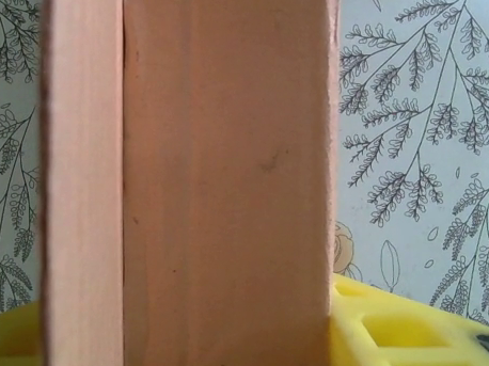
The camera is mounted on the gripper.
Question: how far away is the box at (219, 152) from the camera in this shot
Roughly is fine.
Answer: 7 cm

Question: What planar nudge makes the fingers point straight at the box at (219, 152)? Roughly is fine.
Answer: left 0 cm; up 4 cm

